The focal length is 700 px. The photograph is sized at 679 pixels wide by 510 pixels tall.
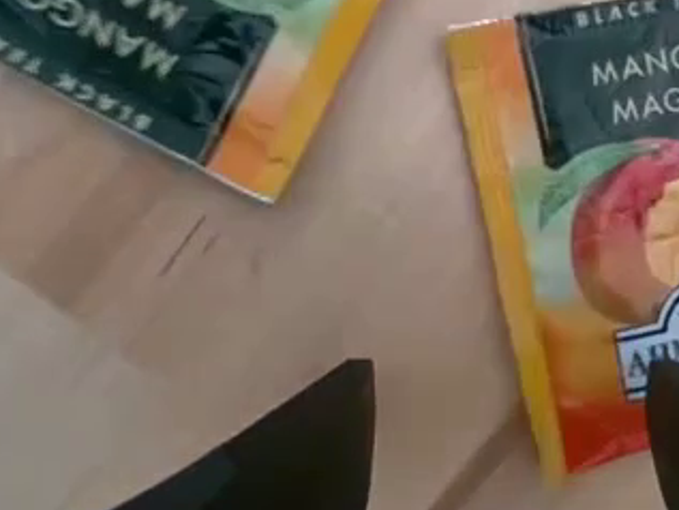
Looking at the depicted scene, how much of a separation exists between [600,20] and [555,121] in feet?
0.061

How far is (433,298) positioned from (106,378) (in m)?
0.051

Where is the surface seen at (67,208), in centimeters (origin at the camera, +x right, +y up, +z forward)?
(-3.9, 0.7, 10.9)

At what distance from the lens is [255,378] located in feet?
0.365

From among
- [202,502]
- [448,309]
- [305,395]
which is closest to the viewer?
[202,502]

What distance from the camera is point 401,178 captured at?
11.1 cm

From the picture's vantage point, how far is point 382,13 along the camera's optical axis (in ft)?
0.361

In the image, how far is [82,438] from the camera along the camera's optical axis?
110 millimetres

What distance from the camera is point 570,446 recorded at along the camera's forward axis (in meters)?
0.110

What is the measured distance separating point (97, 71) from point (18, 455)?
0.188 feet

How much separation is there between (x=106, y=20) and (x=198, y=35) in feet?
0.041

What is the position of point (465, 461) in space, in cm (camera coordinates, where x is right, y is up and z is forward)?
(2.1, -3.5, 11.3)

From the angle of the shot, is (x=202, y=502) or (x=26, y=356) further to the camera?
(x=26, y=356)

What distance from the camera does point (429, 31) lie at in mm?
111

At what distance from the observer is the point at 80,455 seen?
4.35 inches

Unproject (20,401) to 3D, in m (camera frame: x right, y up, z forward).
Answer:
(-0.046, -0.022, 0.110)

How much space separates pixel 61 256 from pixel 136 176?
0.016 meters

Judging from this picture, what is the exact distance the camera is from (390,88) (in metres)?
0.111

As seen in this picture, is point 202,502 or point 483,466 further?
point 483,466

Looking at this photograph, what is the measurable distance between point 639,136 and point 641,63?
0.039ft

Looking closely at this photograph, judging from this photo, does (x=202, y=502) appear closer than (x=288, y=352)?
Yes

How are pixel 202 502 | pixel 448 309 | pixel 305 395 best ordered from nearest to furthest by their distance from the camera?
pixel 202 502 < pixel 305 395 < pixel 448 309

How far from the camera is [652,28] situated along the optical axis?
4.26 inches
